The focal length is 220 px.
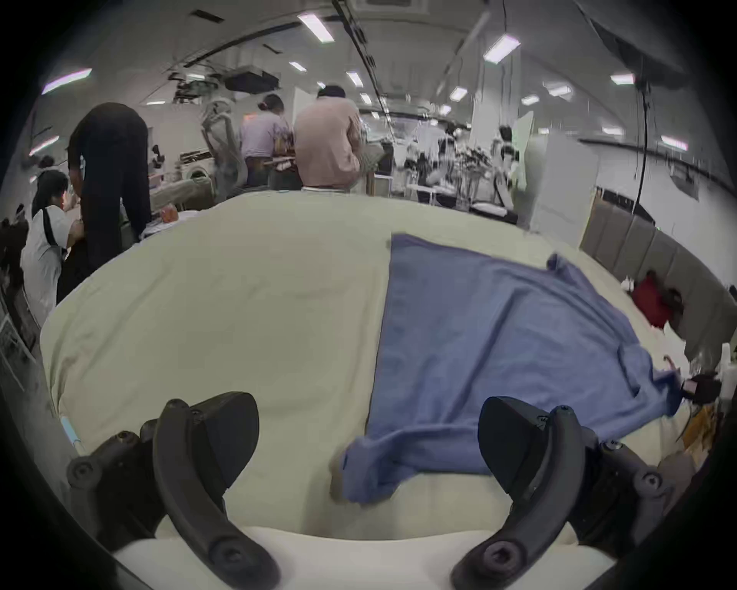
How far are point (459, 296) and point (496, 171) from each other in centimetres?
295.6

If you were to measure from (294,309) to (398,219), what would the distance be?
1.647 feet

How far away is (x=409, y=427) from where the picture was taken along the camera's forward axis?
0.152 metres

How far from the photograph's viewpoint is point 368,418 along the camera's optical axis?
16.0 cm

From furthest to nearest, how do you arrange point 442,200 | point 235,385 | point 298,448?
point 442,200 → point 235,385 → point 298,448

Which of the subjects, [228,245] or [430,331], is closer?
[430,331]

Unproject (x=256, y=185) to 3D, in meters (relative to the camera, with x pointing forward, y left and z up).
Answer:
(1.331, 0.817, 0.804)

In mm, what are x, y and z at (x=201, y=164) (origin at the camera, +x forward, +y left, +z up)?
(1618, 1803, 1408)

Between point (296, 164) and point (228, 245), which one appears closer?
point (228, 245)

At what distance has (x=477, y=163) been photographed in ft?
8.139

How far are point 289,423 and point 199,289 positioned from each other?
0.265m

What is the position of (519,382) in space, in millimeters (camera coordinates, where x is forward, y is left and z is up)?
(193, -166, -96)

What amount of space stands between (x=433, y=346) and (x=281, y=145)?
1.720 m

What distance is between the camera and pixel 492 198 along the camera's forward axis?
2.852m

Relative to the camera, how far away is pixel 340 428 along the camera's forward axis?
0.149 m

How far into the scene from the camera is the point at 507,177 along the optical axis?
231.3cm

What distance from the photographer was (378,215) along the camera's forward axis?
2.227 ft

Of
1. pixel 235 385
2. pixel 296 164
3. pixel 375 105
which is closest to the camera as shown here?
pixel 235 385

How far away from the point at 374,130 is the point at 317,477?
25.570 feet

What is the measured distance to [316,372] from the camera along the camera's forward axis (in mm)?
191

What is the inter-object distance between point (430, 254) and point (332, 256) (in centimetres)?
19.2

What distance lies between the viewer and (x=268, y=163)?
4.232 feet

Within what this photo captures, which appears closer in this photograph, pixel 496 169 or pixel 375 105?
pixel 496 169
